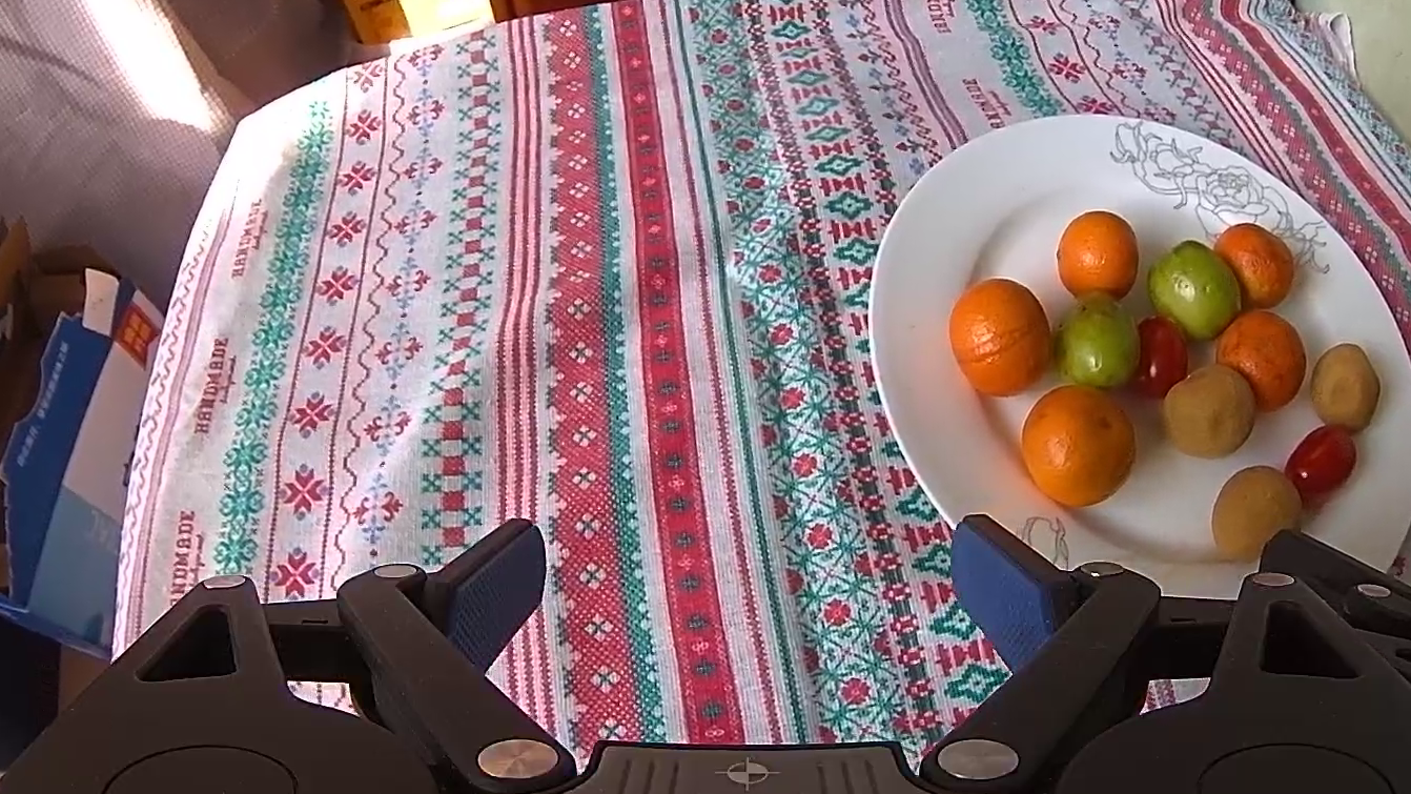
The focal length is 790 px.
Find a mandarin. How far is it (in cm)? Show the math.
Location: (997, 324)
Edge pixels: (976, 285), (1025, 390)
Apparent size = sqrt((1025 - 976)^2 + (390 - 285)^2) = 116 px
True size: about 3.3 cm
Distance from the camera = focal length * true size / apparent size = 790 * 3.3 / 116 = 22.5 cm
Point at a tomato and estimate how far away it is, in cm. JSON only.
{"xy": [1160, 371], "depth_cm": 21.5}
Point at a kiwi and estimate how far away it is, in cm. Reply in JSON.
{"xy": [1212, 405], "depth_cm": 19.7}
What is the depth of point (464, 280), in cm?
27.0
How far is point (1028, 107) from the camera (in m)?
0.30
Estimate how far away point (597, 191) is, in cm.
28.8
